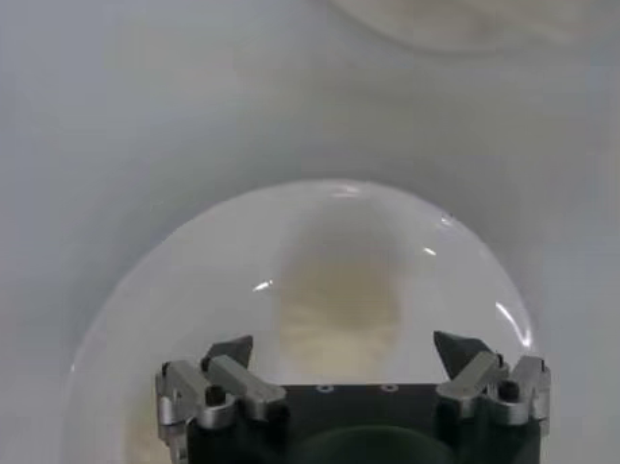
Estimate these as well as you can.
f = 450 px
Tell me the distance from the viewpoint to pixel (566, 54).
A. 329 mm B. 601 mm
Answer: A.
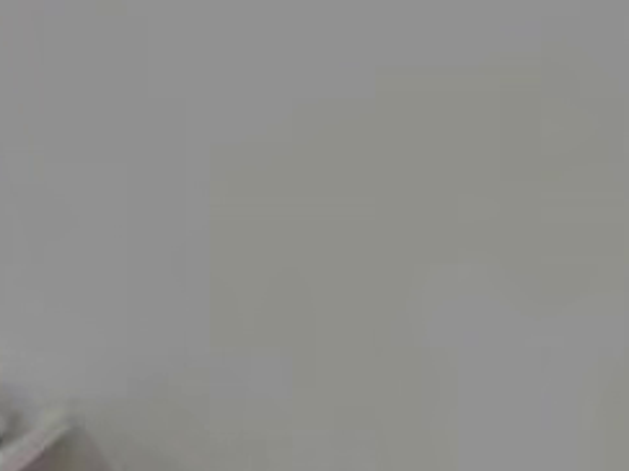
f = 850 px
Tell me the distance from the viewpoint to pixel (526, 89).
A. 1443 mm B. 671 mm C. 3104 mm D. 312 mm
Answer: B.
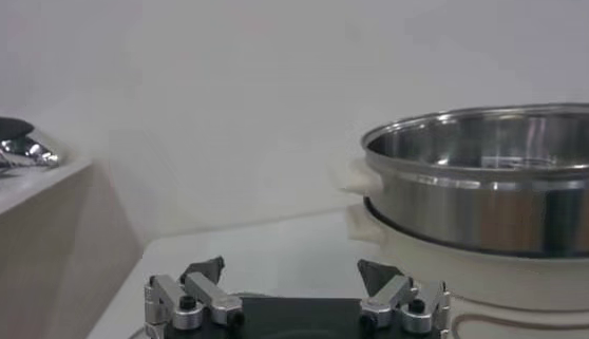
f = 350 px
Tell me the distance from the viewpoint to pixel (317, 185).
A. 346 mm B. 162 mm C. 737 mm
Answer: C.
